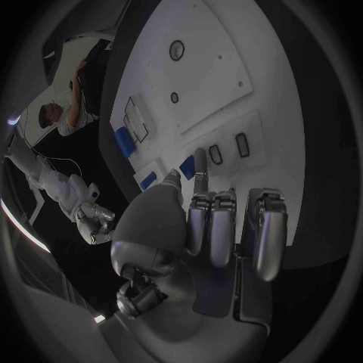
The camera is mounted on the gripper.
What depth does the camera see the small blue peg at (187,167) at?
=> Approximately 5.6 inches.
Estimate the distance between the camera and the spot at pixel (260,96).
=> Approximately 3.0 inches.
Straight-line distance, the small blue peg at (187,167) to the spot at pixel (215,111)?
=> Approximately 2.7 inches.
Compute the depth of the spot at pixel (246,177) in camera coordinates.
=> Approximately 5.2 inches.
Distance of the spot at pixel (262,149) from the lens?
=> Approximately 3.8 inches.
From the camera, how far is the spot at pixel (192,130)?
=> Approximately 5.7 inches.
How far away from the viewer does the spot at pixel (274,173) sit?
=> Approximately 4.1 inches.
